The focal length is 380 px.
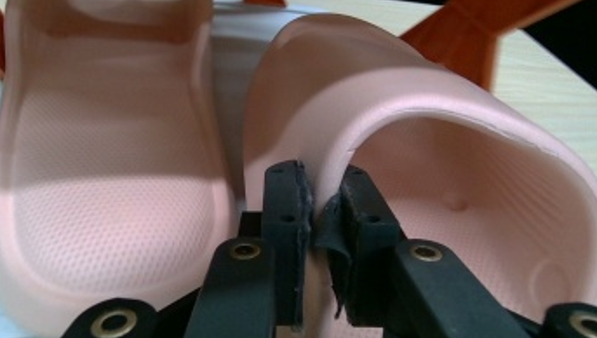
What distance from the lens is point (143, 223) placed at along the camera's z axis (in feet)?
0.410

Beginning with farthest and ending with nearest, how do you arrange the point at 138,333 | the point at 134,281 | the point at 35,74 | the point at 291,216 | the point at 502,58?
the point at 502,58 → the point at 35,74 → the point at 134,281 → the point at 291,216 → the point at 138,333

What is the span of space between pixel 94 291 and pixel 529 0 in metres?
0.207

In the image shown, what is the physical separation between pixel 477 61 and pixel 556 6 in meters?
0.041

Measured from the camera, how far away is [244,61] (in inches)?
10.24

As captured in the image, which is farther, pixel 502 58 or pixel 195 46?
pixel 502 58

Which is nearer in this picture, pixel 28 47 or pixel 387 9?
pixel 28 47

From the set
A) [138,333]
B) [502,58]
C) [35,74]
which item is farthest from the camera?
[502,58]

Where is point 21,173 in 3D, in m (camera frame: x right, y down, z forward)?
(-0.096, 0.001, 0.126)

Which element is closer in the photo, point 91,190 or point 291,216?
point 291,216

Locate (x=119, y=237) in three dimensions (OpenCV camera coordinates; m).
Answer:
(-0.059, 0.022, 0.120)

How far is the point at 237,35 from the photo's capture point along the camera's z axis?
281 millimetres

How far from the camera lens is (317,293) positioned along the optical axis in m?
0.081

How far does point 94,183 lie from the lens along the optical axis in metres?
0.129

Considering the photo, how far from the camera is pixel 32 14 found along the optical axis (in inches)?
6.22

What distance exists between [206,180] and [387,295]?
3.57 inches

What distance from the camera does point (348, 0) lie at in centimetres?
40.0

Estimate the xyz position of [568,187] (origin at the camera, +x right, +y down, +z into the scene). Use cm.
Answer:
(7.1, 0.5, 10.1)

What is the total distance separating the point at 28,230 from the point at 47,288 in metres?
0.020

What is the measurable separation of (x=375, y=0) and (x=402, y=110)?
372 millimetres

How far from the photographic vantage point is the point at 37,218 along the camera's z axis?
11.7 centimetres

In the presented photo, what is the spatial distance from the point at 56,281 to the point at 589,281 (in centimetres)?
15.4

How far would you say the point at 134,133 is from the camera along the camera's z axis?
5.92 inches
